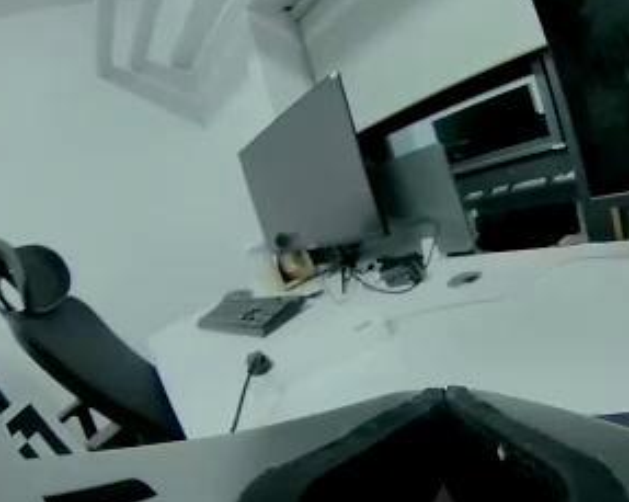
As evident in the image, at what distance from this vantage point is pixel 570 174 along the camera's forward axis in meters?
0.649

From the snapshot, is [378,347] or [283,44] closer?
[378,347]

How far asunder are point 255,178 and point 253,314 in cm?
46.1

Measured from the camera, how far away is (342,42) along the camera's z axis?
3.536ft

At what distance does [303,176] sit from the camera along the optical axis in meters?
0.849

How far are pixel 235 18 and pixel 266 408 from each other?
1.427 m

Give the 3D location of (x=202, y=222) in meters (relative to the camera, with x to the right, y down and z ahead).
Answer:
(-0.598, -0.145, 1.850)

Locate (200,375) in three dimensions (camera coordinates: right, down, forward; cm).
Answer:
(-22.7, 23.6, 65.4)

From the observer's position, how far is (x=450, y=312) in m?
0.452

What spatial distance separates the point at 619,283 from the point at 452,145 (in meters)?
0.783

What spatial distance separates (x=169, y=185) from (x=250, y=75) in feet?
2.584

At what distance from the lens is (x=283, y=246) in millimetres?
1090

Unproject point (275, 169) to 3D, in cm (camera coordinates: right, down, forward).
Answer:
(-11.7, -22.6, 96.0)

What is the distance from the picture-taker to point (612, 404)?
16.8cm

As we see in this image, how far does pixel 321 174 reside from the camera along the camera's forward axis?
78.0 cm

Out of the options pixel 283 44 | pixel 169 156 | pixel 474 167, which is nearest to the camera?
pixel 474 167

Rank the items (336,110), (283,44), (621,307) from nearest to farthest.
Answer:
(621,307) → (336,110) → (283,44)

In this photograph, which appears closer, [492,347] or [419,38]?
[492,347]

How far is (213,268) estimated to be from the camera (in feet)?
6.109

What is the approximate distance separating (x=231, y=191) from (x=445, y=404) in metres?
1.922

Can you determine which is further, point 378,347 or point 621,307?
point 378,347

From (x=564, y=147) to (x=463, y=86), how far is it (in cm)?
33.5

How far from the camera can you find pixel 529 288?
39.8 centimetres
